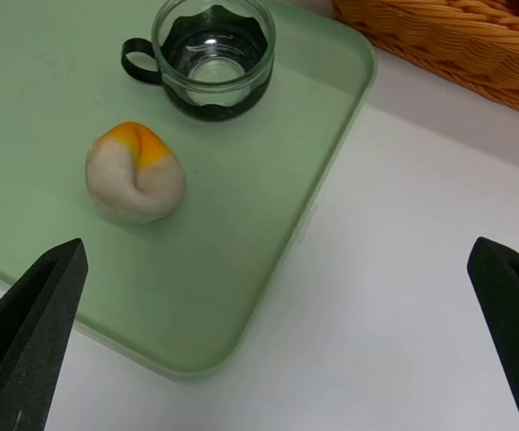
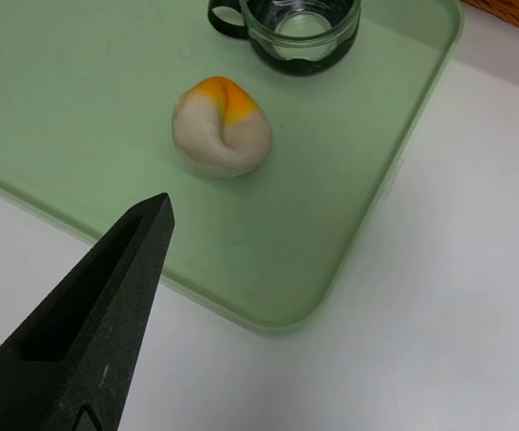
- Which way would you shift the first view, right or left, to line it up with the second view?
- Right.
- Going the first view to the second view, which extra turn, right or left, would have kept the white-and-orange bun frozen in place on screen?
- Right.
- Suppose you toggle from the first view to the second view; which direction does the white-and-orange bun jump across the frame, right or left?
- Right.
